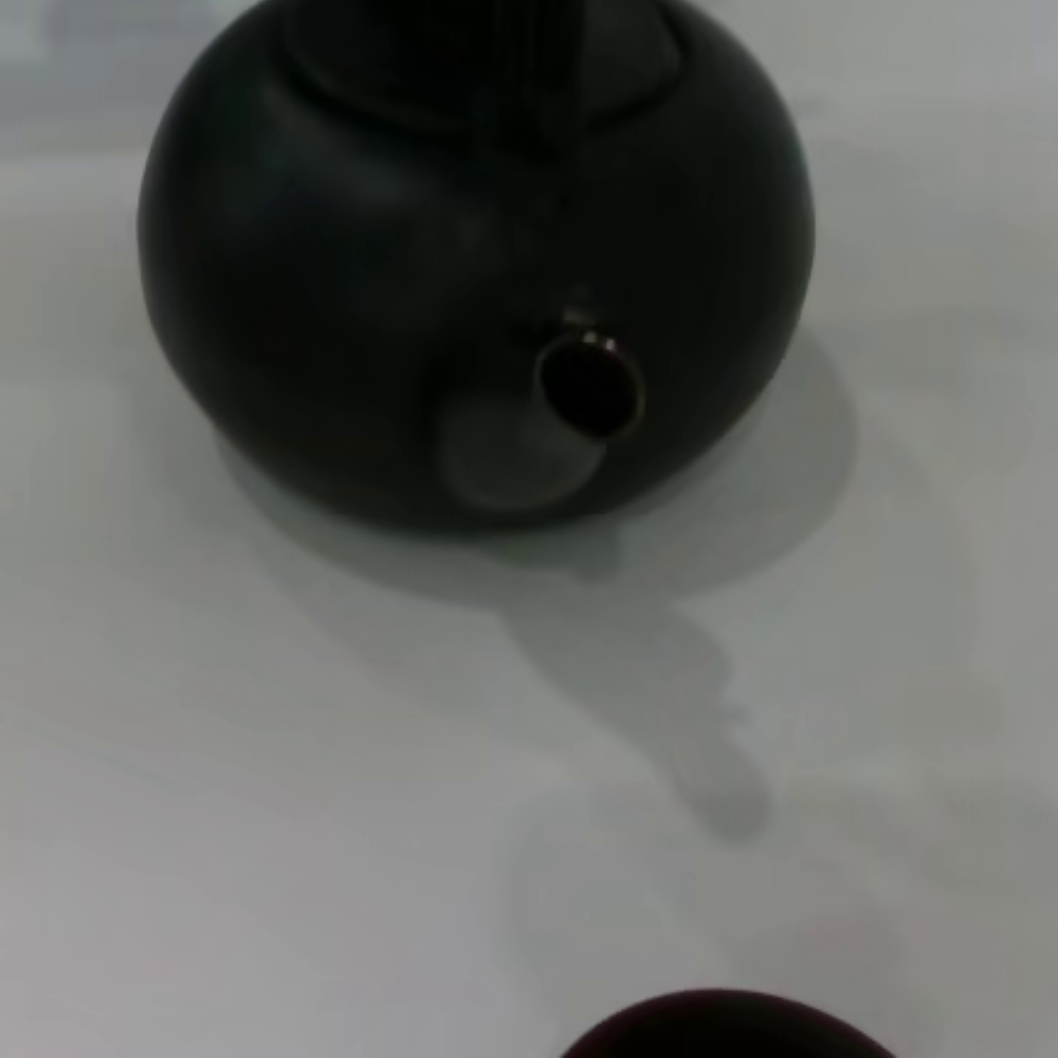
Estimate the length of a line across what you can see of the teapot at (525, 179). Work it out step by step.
Actual size ≈ 12.1 cm
Endpoints: (248, 458), (697, 8)
Size in pixels = √((697 - 248)² + (458 - 8)²) = 636 px
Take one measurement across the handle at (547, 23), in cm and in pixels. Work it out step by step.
Actual size ≈ 1.3 cm
Endpoints: (498, 21), (583, 25)
Size in pixels = √((583 - 498)² + (25 - 21)²) = 85 px
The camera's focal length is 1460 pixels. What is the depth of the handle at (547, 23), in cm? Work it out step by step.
Distance = focal length · actual size / size in pixels = 1460 · 1.3 / 85 = 22.3 cm
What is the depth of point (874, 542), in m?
0.295
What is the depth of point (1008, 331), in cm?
34.5
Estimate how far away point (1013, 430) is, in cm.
31.9
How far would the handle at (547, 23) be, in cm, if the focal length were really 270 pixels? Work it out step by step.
Distance = focal length · actual size / size in pixels = 270 · 1.3 / 85 = 4.1 cm
